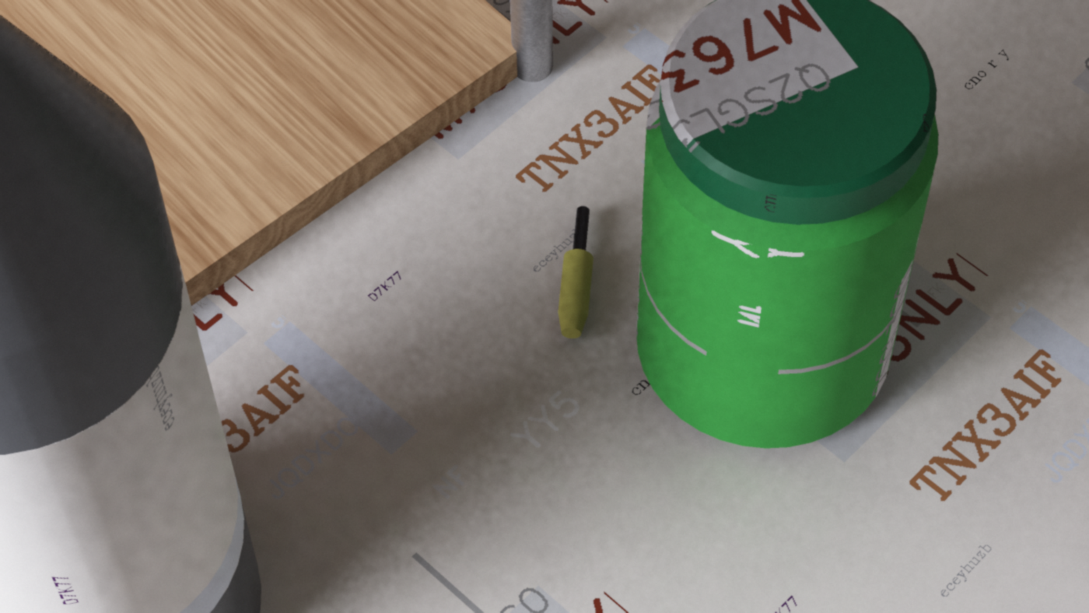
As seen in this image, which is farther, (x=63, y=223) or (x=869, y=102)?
(x=869, y=102)

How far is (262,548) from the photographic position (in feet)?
2.034

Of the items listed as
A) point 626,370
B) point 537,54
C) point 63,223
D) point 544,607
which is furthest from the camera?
point 537,54

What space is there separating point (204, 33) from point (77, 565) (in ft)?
0.795

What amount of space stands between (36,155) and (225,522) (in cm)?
15.5

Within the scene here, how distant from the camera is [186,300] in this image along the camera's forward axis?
1.614 feet

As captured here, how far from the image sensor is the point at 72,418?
462 mm

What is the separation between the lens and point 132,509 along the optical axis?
502mm

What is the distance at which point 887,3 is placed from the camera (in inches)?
28.56

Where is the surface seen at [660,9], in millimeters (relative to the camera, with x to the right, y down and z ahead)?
(38, -96, 725)

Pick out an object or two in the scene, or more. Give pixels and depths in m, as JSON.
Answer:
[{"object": "jar", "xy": [782, 214], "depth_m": 0.540}]

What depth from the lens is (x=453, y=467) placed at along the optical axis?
63.4 cm

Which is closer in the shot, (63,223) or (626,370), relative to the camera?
(63,223)

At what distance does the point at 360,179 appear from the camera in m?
0.684

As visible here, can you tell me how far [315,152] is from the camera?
679 mm

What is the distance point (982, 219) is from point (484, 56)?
6.35 inches

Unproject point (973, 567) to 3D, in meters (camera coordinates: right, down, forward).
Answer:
(0.118, 0.072, 0.615)

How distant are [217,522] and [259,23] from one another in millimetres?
214
